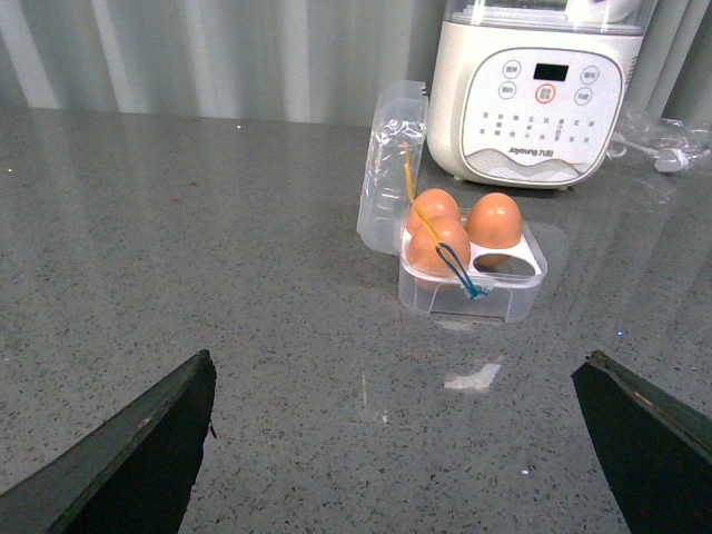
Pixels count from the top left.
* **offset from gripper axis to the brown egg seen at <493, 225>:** right 9 cm, then down 6 cm
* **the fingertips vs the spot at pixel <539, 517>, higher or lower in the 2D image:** higher
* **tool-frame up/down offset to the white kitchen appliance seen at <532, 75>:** up 2 cm
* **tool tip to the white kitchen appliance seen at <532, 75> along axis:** 39 cm
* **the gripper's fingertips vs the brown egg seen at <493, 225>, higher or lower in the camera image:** lower
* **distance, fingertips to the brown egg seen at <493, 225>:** 25 cm
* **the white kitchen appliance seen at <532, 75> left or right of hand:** right
